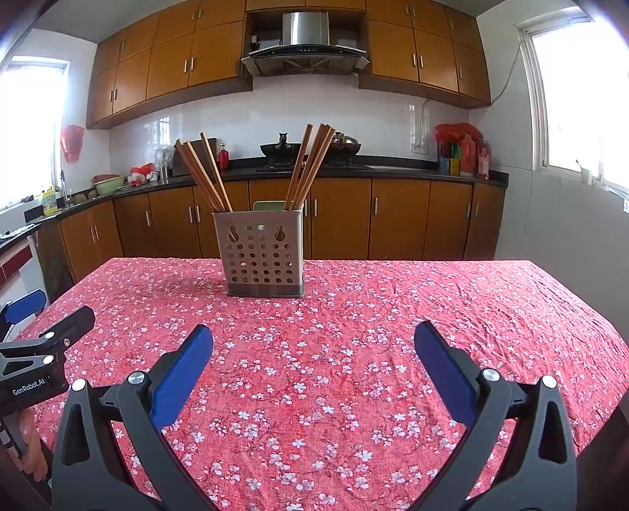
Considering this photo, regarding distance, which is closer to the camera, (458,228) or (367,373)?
(367,373)

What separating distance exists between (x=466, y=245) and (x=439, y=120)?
46.12 inches

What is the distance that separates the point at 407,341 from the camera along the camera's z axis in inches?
11.07

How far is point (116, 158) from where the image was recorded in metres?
1.731

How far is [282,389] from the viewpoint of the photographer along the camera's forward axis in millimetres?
219

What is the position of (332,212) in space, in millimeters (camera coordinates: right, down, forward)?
(113, -265, 1480)

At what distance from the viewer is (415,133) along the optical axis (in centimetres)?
180.7

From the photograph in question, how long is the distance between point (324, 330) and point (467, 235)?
1715 mm

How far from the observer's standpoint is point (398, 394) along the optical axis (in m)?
0.207

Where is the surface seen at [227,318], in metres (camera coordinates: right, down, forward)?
(-0.126, 0.091, 0.330)

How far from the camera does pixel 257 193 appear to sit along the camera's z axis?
4.645 feet

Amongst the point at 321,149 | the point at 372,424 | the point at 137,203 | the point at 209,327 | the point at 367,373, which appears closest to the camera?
the point at 372,424

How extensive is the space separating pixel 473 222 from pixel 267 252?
174.0 cm

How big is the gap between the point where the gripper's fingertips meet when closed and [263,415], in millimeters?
136

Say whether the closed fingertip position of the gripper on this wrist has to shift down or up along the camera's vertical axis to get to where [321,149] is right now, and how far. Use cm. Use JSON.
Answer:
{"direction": "up", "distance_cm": 16.3}

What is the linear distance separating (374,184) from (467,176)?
33.07 inches

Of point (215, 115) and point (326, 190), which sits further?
point (215, 115)

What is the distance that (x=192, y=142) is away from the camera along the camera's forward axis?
5.597 feet

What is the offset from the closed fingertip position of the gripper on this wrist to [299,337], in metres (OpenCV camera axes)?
(-0.020, 0.067, 0.167)

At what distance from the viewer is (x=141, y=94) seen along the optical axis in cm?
122.8

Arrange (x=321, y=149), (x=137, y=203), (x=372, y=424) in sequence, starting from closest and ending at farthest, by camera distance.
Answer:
(x=372, y=424) < (x=321, y=149) < (x=137, y=203)

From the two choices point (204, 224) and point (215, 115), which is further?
point (215, 115)

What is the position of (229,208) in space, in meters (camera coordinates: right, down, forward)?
(-0.119, -0.067, 0.326)

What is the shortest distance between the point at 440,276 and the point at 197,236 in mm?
1485

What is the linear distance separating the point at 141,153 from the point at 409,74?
2410 mm

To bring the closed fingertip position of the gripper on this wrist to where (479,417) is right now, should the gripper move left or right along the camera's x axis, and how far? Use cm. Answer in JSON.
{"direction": "right", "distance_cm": 4.6}

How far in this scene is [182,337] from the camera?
0.282 m
